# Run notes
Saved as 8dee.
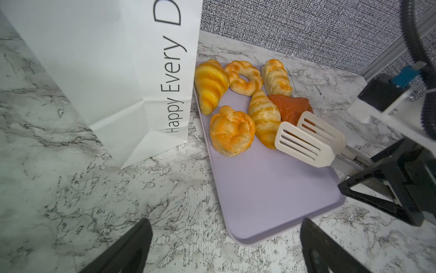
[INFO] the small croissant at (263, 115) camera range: 31.3 cm
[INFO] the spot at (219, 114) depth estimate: 28.8 cm
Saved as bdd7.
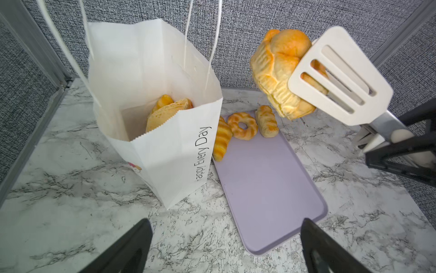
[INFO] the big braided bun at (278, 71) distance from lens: 14.0 cm
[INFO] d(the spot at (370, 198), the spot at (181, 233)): 57.8 cm
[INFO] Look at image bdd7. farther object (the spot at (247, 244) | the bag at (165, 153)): the spot at (247, 244)
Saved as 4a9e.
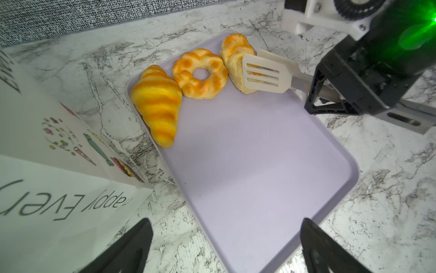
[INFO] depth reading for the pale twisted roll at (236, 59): 28.4 cm
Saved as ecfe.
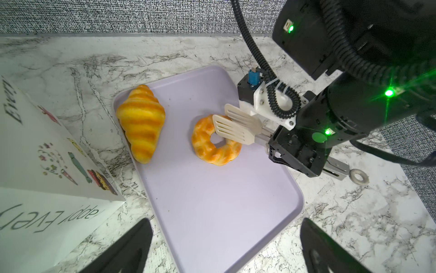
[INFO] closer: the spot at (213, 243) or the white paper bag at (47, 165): the white paper bag at (47, 165)
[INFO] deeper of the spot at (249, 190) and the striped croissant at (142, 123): the spot at (249, 190)
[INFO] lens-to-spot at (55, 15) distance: 33.7 cm
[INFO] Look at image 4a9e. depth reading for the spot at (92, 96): 28.6 cm
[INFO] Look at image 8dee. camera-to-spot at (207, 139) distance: 29.6 cm
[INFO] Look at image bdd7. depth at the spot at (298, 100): 15.1 cm
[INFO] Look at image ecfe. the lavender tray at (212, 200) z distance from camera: 28.8 cm
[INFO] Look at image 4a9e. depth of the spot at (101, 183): 13.1 cm
